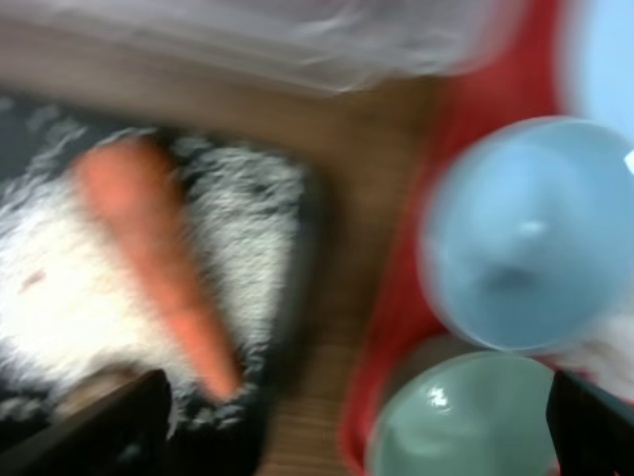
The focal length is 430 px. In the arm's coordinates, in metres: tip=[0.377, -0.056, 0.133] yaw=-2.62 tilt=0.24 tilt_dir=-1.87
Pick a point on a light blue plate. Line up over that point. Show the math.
Light blue plate: pixel (535, 233)
Going straight down, the gripper lands at: (316, 225)
Gap right in the picture ≈ 0.129 m
Gap up in the picture ≈ -0.010 m
Picture right, in the arm's axes = (cos(yaw), sin(yaw)) = (cos(-2.62), sin(-2.62)) = (-0.867, -0.498)
Picture up, in the arm's axes = (-sin(yaw), cos(yaw)) = (0.498, -0.867)
Move = gap right * picture right + gap up * picture up = 0.129 * (-0.867, -0.498) + (-0.010) * (0.498, -0.867) = (-0.117, -0.056) m
Goal = tip + move = (0.377, -0.056) + (-0.117, -0.056) = (0.260, -0.112) m
Length of the move = sqrt((-0.117)^2 + (-0.056)^2) = 0.130 m
Already lined up (within 0.02 m)? 0.130 >= 0.02, so no
